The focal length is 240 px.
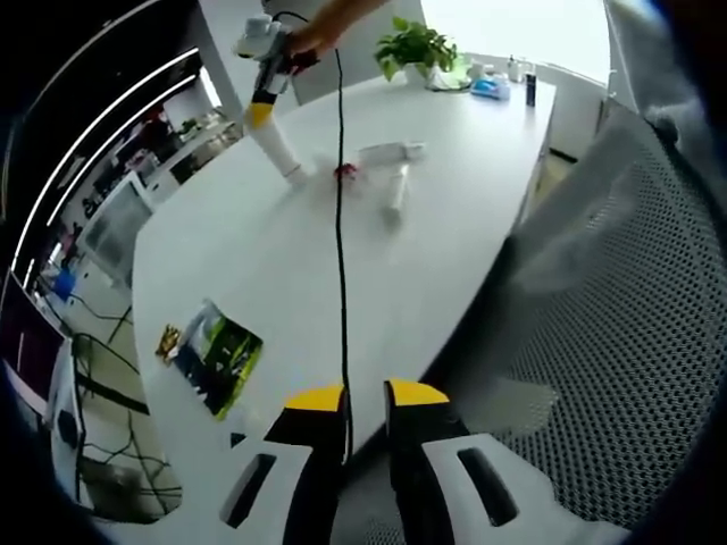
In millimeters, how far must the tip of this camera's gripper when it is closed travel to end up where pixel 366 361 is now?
98

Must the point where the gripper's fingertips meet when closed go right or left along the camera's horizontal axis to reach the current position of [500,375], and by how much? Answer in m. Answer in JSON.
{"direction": "right", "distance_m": 0.118}

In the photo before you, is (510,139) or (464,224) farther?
(510,139)

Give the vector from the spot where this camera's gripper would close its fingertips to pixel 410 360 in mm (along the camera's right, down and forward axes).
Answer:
(42, 30, 83)

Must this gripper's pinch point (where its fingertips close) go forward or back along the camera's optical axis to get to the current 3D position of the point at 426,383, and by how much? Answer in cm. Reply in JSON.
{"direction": "forward", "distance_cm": 7.9}

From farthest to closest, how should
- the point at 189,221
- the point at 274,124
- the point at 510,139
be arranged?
the point at 189,221
the point at 510,139
the point at 274,124

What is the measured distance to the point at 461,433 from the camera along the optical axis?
0.062 meters

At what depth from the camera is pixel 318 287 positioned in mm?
279

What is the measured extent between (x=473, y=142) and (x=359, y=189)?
10.86 inches

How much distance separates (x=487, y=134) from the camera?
44.0 centimetres

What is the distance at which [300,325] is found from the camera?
25.3cm

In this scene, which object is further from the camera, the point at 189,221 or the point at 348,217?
the point at 189,221

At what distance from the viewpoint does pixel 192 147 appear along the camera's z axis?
1.800 metres

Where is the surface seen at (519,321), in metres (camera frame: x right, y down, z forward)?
(0.142, 0.047, 0.190)

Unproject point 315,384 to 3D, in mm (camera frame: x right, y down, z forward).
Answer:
(-51, 109, 211)

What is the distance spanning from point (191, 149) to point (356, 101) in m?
2.069

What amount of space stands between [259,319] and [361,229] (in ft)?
0.579

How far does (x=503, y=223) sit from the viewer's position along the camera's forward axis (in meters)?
0.278

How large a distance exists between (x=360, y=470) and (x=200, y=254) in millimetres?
448

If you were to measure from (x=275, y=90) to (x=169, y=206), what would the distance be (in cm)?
75.1

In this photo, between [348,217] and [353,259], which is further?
[348,217]

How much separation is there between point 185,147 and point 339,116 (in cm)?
284.0

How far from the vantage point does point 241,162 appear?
2.154 ft

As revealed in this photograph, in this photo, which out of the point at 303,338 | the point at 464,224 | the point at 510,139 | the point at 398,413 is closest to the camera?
the point at 398,413

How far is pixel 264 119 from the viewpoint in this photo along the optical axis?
0.302 m

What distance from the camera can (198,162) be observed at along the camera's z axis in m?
3.043

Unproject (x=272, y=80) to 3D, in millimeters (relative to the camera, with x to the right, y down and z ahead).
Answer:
(-142, -285, 252)
